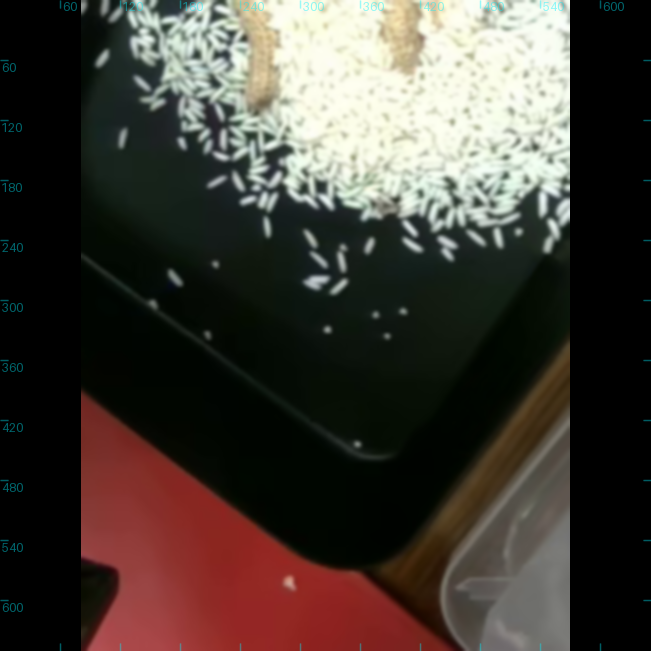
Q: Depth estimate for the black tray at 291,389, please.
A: It's about 23.4 cm away.
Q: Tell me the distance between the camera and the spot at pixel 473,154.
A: Somewhere near 19.2 cm.
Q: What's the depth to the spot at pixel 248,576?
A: Depth: 26.0 cm.
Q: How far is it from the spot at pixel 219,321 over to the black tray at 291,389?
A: Looks like 3.1 cm.
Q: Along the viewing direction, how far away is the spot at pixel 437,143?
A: The depth is 19.3 cm.
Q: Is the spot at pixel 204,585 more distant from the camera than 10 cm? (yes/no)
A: yes
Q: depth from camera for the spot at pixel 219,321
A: Somewhere near 23.4 cm.
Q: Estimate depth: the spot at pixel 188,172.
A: Close to 22.1 cm.
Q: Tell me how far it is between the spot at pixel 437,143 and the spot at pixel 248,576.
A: I'd say 15.9 cm.
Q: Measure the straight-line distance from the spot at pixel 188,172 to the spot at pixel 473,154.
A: About 8.8 cm.
